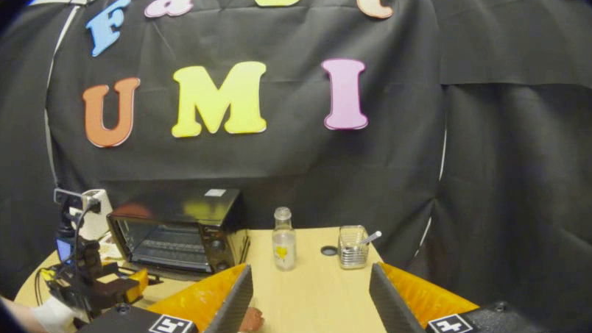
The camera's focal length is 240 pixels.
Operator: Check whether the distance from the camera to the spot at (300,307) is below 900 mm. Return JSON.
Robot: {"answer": true}
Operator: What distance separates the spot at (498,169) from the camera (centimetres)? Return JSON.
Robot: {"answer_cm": 54.1}
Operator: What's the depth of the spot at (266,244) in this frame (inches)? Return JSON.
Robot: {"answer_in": 26.9}
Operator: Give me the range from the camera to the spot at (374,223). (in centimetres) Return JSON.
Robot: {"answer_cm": 88.6}
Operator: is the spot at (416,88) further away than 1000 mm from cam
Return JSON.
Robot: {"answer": false}
